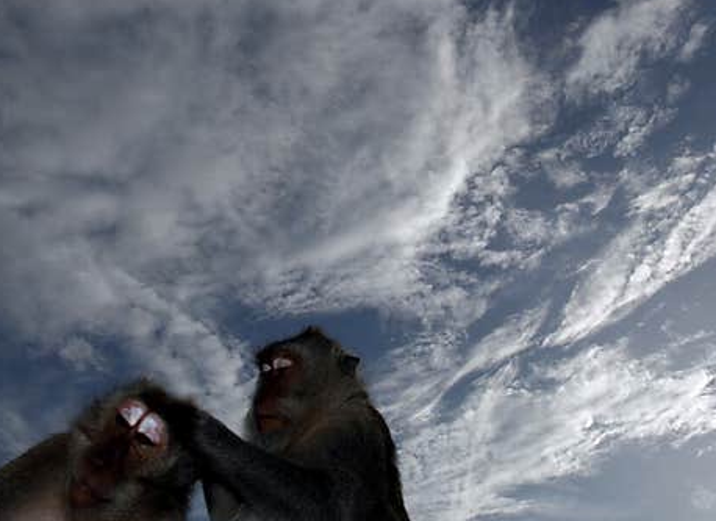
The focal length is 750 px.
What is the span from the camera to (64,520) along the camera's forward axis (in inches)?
175

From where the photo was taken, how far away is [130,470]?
448 cm

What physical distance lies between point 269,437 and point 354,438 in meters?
1.01

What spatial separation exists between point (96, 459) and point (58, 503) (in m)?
0.31

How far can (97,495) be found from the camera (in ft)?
14.5

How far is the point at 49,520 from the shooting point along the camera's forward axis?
4.43m

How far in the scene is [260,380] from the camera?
7.02 meters

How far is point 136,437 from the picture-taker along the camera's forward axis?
445 cm

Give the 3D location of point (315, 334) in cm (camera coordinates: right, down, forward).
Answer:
(-43, 76, 757)

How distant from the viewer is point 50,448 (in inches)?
185

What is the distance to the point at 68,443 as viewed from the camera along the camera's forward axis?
4.75m

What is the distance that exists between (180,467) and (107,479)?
0.43 meters

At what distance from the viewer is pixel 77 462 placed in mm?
4552

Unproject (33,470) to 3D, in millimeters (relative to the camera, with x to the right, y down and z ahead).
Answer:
(-1899, 1237, 4530)

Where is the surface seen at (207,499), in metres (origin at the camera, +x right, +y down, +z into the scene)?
(-1.14, 1.81, 5.84)
